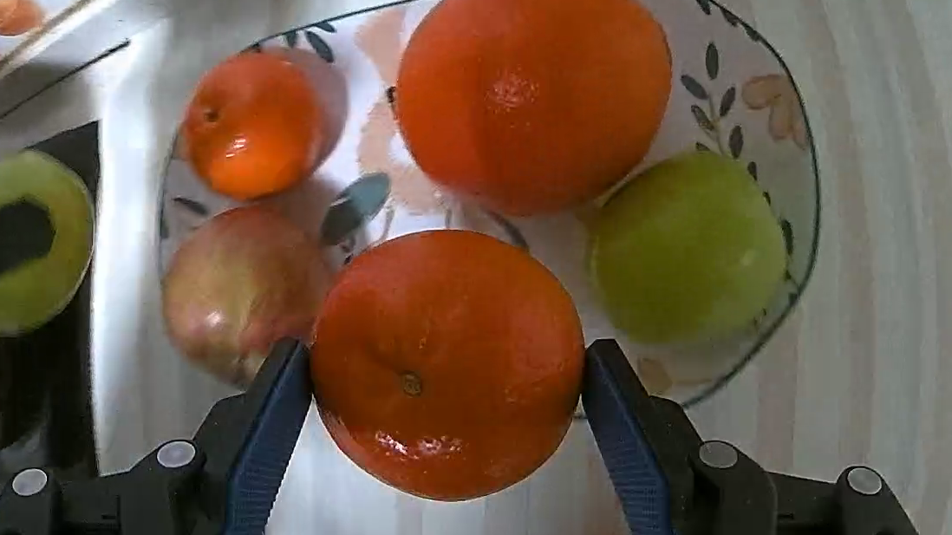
[request] What depth would a depth sensor at the camera report for the tangerine located at 253,124? Answer in cm. Leave out the unit.
[reply] 19.4
[request] Determine whether the orange located at 446,339 is narrower than 3 centimetres. Answer yes or no.
[reply] No
[request] Which of the orange located at 446,339 or the green apple located at 687,244 is the shorter distance from the camera?
[reply] orange
